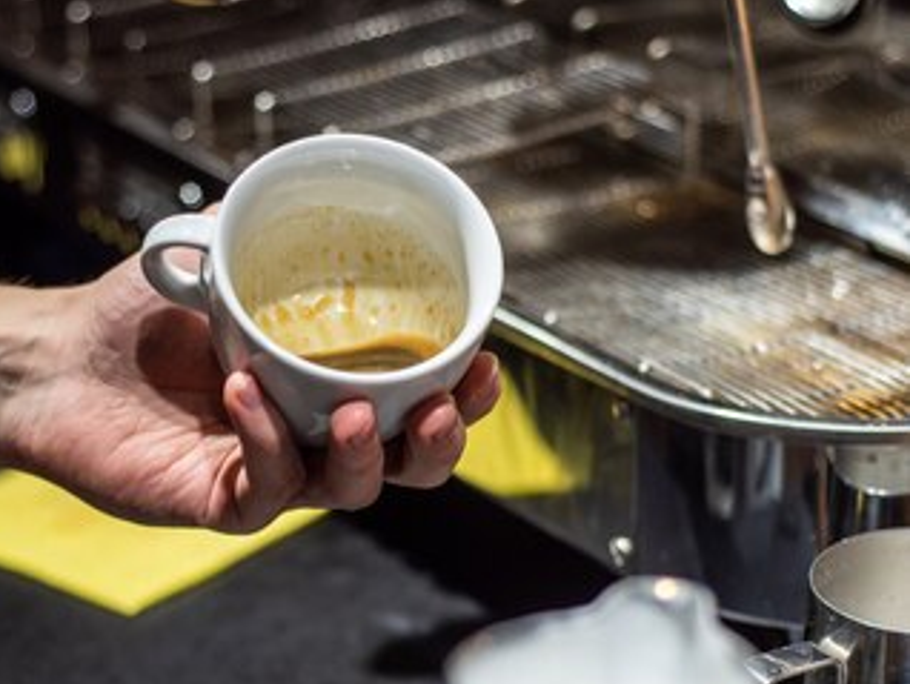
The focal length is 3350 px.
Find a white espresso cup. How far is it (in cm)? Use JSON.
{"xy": [339, 276], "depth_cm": 102.5}
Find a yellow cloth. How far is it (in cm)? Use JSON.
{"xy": [81, 542], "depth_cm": 127.0}
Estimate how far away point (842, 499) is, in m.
1.056
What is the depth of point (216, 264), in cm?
97.6
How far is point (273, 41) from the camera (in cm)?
145.7
